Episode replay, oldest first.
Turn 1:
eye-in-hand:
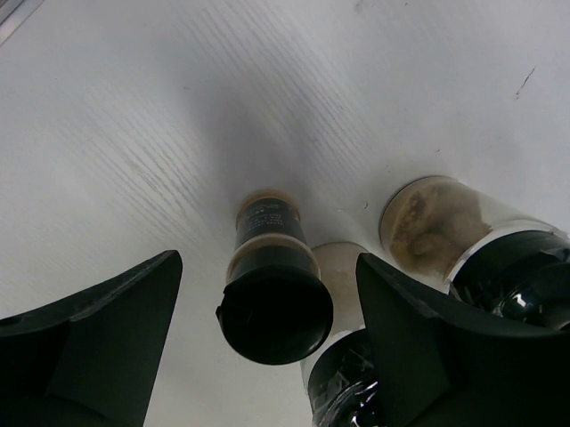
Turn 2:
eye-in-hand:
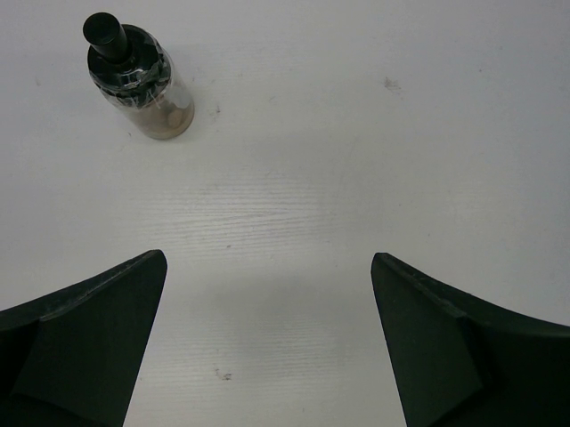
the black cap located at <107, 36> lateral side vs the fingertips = left
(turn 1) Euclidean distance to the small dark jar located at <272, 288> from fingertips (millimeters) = 31
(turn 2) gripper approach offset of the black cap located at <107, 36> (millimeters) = 157
